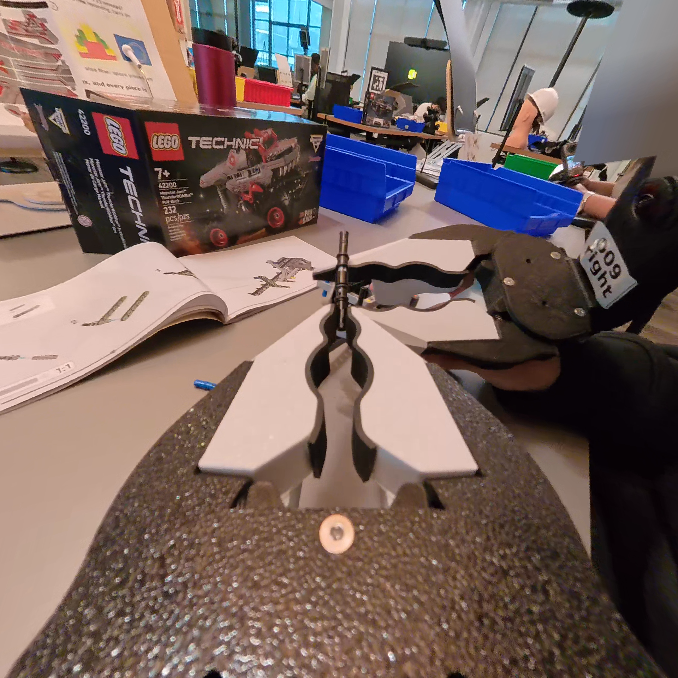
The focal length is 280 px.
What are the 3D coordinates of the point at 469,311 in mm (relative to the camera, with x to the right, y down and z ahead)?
(74, -16, 162)

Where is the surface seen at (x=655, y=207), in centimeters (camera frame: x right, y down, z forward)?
(13.1, -5.4, 11.7)

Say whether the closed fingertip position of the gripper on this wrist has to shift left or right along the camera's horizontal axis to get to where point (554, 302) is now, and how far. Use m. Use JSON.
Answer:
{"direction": "right", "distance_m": 0.124}

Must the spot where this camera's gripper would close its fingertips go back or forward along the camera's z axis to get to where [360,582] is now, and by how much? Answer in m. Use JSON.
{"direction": "back", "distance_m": 0.108}

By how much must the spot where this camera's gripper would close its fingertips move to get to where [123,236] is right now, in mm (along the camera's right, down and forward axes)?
(-232, -96, 153)

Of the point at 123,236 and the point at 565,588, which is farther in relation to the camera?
the point at 123,236

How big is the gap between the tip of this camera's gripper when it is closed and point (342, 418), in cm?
9.2

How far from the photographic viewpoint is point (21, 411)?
0.573 ft

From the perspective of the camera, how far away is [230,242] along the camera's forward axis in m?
0.380

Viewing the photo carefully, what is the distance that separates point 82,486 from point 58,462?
22 millimetres

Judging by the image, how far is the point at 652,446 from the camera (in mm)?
203

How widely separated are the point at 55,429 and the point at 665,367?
408 millimetres

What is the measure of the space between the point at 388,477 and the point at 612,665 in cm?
4.1

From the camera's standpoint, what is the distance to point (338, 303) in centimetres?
14.5

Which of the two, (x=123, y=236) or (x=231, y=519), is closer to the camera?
(x=231, y=519)

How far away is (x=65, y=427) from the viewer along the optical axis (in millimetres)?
172

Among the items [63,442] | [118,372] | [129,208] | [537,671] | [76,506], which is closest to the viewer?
[537,671]

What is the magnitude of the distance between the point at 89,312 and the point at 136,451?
13.8cm

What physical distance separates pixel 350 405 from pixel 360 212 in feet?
1.446

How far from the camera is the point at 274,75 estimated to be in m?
4.672

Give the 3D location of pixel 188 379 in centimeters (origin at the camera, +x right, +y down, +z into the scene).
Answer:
(-11.3, 3.0, 21.3)

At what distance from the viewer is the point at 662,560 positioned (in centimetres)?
14.4

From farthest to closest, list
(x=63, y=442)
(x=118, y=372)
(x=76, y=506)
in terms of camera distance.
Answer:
(x=118, y=372), (x=63, y=442), (x=76, y=506)

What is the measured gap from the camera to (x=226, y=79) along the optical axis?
45.6 centimetres

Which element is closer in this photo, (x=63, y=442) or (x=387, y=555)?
(x=387, y=555)

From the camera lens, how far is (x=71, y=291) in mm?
252

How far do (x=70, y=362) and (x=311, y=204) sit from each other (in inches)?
15.19
